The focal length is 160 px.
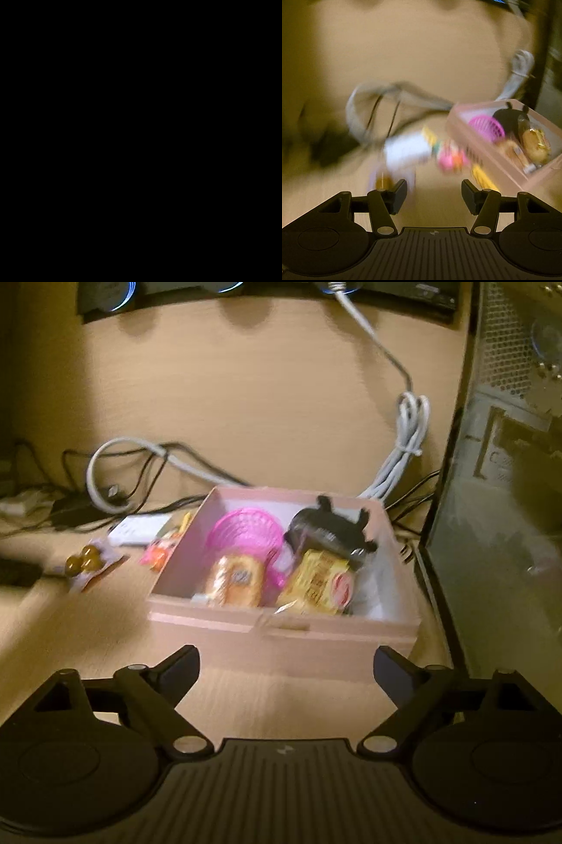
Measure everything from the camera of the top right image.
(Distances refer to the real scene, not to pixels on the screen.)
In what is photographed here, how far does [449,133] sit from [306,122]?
0.30 metres

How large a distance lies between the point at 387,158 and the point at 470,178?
14.5 centimetres

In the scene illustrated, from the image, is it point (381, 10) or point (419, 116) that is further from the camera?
point (419, 116)

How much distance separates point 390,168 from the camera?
0.877 feet

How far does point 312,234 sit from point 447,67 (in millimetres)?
352

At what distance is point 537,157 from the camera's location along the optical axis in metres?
0.23

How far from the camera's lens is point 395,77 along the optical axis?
0.30m

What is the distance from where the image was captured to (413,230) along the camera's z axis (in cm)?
6.3

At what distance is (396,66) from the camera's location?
0.953 feet

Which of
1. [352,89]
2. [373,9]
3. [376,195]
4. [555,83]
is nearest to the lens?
[376,195]

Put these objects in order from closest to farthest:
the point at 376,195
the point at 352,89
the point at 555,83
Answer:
the point at 376,195 < the point at 352,89 < the point at 555,83

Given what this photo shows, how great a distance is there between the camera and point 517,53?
32.0 cm

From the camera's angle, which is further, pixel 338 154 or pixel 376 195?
pixel 338 154

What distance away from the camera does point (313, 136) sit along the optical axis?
288mm

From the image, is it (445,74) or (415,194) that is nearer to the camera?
(415,194)

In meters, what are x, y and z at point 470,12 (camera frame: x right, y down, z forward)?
(0.096, -0.273, 0.262)

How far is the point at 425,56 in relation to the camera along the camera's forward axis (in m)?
0.30

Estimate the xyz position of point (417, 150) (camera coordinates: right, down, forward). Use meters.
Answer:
(-0.008, 0.017, 0.275)

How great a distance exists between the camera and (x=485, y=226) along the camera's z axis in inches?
2.44

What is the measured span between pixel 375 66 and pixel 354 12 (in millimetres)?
116

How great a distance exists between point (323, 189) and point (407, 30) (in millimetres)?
309

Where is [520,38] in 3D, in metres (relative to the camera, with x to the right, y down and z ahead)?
(0.260, -0.281, 0.327)

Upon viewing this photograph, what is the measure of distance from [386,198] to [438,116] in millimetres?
314
